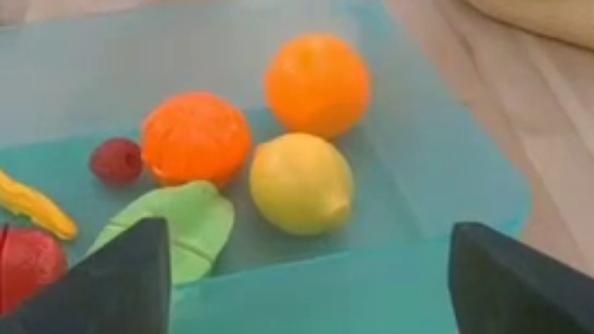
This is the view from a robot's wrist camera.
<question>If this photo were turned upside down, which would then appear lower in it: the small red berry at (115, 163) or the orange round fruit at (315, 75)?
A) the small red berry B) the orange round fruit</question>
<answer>B</answer>
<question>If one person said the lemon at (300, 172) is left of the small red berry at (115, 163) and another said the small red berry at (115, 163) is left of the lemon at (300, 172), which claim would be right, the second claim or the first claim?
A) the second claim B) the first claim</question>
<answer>A</answer>
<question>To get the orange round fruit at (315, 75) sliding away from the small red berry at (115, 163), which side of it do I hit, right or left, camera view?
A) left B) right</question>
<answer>A</answer>
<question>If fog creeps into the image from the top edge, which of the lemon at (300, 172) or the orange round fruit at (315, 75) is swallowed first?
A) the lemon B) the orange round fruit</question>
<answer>B</answer>
